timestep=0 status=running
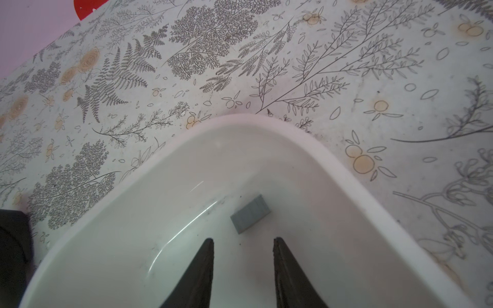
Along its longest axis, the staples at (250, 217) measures 2.8 cm.
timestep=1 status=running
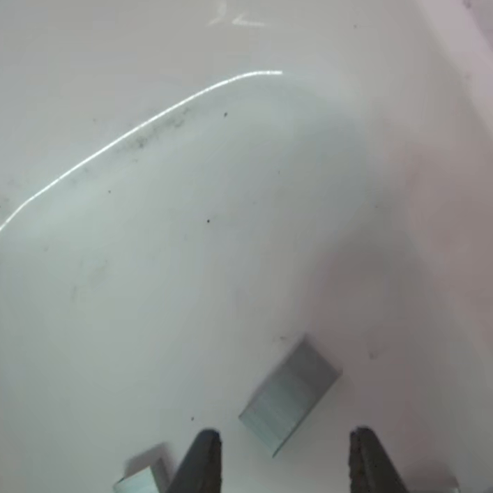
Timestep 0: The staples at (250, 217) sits 12.2 cm from the camera.
